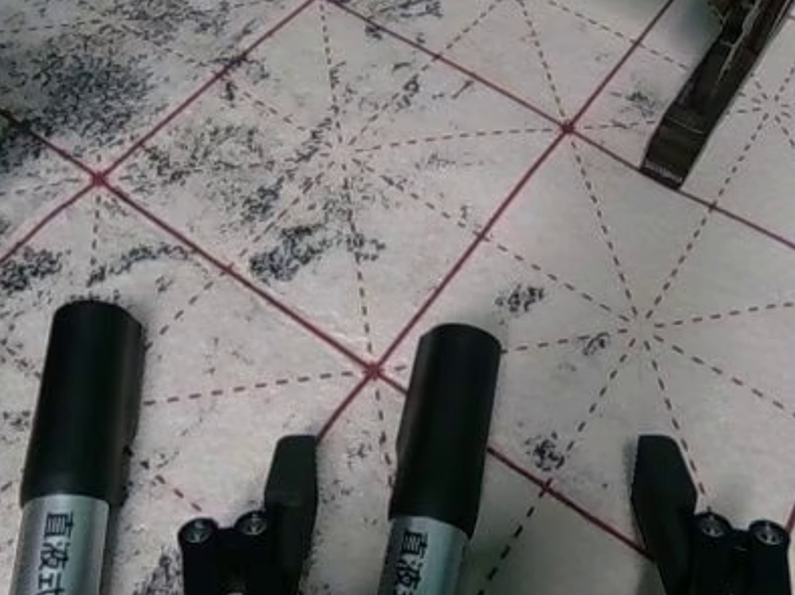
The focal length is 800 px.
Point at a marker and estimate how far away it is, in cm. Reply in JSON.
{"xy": [87, 402], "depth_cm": 17.2}
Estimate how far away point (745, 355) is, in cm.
20.4
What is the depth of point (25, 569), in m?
0.15
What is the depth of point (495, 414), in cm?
19.2
